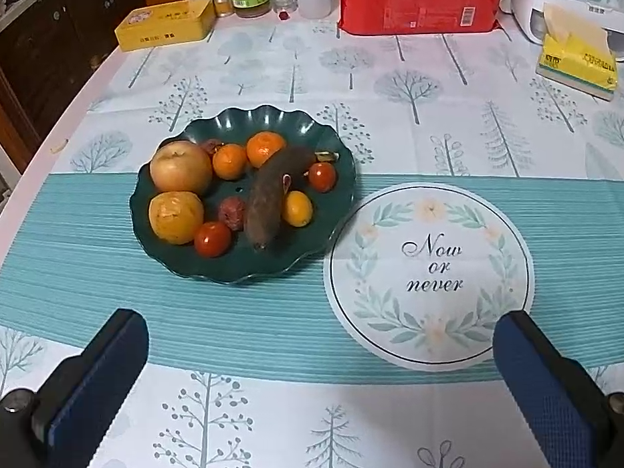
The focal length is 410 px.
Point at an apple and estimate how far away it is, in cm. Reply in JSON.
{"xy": [180, 166], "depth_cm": 39.5}
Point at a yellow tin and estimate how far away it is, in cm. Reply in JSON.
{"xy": [164, 23], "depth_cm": 67.0}
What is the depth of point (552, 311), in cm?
32.8
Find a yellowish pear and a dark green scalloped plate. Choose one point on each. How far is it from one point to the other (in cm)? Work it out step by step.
Yellowish pear: at (176, 217), depth ≈ 36.6 cm
Dark green scalloped plate: at (319, 241), depth ≈ 37.3 cm
Gap across the image ≈ 13.4 cm
Depth gap = 37.3 - 36.6 = 0.7 cm
Distance = √(gap across the image² + depth gap²) = √(13.4² + 0.7²) = 13.4 cm
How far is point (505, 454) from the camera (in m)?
0.252
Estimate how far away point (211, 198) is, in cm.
43.4
